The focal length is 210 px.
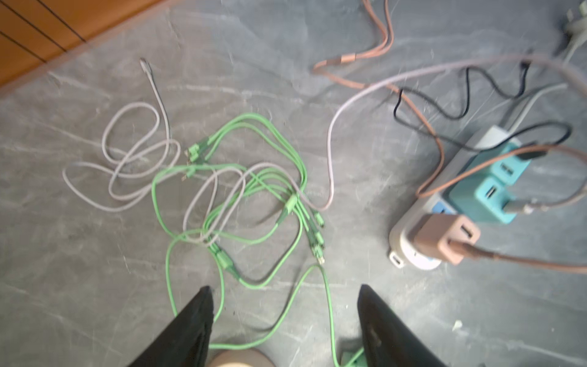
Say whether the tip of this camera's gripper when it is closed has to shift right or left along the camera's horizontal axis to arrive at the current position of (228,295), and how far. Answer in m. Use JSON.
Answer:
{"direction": "left", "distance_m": 0.073}

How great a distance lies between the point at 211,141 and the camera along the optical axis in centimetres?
28.8

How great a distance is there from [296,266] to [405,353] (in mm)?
204

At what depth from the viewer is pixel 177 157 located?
278 mm

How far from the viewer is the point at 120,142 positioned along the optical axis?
29.8cm

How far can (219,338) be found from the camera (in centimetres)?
24.6

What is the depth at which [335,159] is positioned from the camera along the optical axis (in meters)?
0.28

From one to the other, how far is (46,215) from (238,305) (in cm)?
29.0

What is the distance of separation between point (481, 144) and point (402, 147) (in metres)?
0.08

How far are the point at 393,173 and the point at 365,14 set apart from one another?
0.24 metres

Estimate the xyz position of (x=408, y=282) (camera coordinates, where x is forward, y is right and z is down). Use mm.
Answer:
(250, 147, 118)

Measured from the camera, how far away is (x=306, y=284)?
253 millimetres

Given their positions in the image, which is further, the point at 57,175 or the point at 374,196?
the point at 57,175

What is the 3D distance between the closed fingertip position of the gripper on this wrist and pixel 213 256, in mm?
180

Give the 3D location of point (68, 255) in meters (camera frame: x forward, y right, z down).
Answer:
(0.271, -0.288, 0.094)

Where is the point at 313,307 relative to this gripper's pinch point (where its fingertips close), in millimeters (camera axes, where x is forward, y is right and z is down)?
(153, 31, 95)

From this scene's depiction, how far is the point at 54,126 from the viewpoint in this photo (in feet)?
1.01

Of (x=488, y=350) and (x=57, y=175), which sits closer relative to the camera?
(x=488, y=350)

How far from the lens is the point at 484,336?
0.24 meters

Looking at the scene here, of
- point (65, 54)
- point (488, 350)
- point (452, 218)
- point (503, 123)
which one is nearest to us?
point (452, 218)

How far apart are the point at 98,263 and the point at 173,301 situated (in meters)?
0.11

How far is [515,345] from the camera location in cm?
23.4

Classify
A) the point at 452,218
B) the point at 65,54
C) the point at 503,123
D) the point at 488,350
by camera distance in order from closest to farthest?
the point at 452,218 → the point at 488,350 → the point at 503,123 → the point at 65,54

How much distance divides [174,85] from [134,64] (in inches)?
2.98

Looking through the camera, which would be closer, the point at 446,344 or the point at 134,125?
the point at 446,344

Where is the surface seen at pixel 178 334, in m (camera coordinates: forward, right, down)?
(0.065, -0.034, 0.046)

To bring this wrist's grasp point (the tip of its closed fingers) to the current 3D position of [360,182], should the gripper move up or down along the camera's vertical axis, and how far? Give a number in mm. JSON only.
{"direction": "up", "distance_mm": 47}
